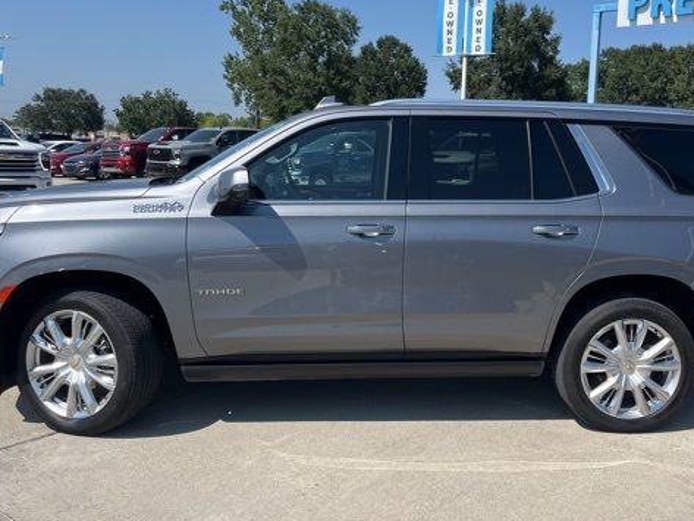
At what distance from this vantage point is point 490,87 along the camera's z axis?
42.7 metres

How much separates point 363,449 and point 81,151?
28649 mm

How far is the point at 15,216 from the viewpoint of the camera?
403 cm

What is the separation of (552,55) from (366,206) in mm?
42913

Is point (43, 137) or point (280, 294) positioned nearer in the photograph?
point (280, 294)

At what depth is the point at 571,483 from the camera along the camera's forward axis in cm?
361

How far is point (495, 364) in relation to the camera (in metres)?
4.17

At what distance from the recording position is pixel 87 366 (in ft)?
13.4

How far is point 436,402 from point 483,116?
1.86 m

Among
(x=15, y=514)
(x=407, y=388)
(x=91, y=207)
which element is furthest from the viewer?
(x=407, y=388)

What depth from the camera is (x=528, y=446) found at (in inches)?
159

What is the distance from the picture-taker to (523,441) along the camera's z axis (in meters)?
4.11

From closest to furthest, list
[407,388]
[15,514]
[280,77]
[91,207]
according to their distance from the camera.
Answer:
[15,514] → [91,207] → [407,388] → [280,77]

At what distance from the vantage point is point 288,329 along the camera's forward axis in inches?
158

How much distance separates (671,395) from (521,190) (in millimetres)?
1494

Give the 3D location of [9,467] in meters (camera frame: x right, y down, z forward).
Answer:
(-1.72, 1.05, 3.83)

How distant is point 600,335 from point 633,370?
29 centimetres

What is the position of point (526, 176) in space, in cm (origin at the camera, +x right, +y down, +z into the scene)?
(103, -48, 409)

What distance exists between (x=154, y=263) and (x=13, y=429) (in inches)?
53.0

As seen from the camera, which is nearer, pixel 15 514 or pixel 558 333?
pixel 15 514

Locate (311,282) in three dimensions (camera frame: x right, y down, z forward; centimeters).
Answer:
(-19, 12, 394)

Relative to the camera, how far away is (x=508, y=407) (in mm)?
4623
